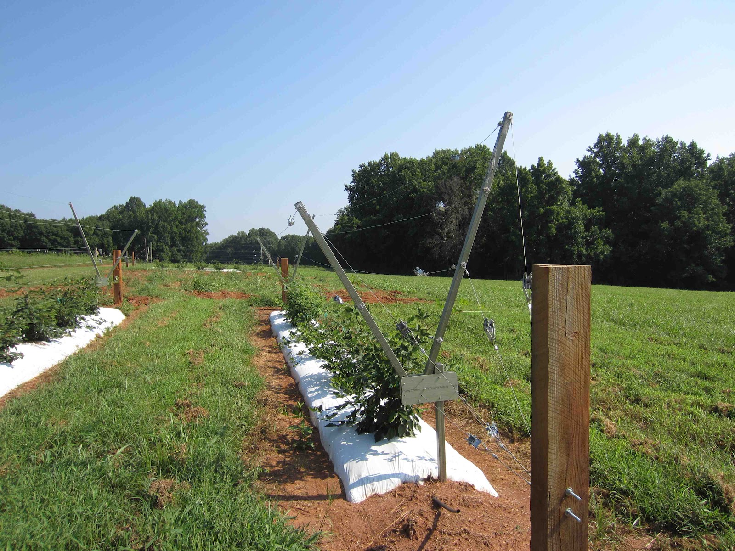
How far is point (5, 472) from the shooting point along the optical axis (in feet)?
9.09

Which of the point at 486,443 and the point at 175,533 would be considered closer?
the point at 175,533

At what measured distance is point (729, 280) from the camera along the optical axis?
3291 centimetres

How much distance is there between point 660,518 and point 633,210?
40.4 meters

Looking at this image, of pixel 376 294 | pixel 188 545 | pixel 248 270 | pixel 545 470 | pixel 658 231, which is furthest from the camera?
pixel 658 231

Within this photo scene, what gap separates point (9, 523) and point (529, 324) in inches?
331

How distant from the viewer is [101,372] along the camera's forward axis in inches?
202

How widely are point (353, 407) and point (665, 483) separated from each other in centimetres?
236

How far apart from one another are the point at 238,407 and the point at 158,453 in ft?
3.93

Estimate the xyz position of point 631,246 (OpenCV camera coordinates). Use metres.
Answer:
(20.61, -2.24, 34.94)

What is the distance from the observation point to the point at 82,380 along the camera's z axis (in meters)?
4.75

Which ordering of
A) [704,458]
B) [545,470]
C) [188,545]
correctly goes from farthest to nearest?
[704,458] → [188,545] → [545,470]

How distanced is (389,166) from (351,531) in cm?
4065

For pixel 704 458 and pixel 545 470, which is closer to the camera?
pixel 545 470

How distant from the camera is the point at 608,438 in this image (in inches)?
148

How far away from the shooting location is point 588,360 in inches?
64.7

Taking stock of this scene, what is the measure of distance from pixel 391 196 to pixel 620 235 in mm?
21728

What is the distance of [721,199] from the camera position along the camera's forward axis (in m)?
35.5

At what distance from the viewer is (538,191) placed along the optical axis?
107 feet

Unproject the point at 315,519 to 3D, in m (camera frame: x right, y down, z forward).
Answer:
(-0.31, 1.48, 2.71)

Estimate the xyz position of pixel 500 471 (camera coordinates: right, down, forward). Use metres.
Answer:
(1.05, 1.54, 3.51)

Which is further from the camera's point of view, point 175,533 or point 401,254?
point 401,254

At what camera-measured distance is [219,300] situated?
1307 cm
